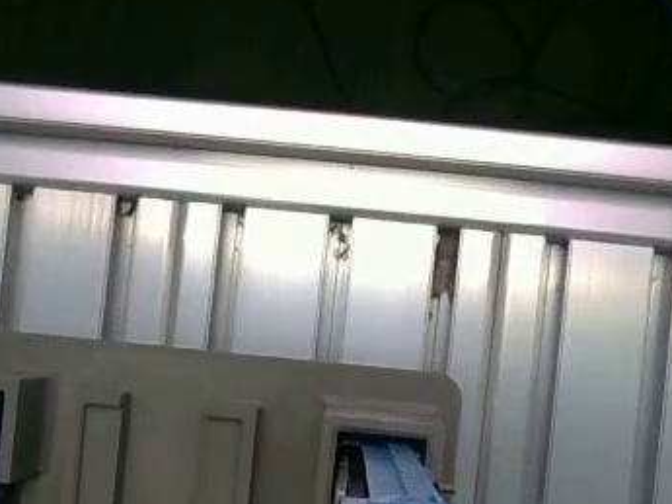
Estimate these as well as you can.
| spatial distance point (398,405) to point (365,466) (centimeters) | 5.7 |
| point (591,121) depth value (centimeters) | 113.8 |
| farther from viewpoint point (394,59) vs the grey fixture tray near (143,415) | point (394,59) |
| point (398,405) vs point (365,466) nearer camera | point (365,466) |
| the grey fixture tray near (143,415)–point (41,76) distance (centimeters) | 103.5 |
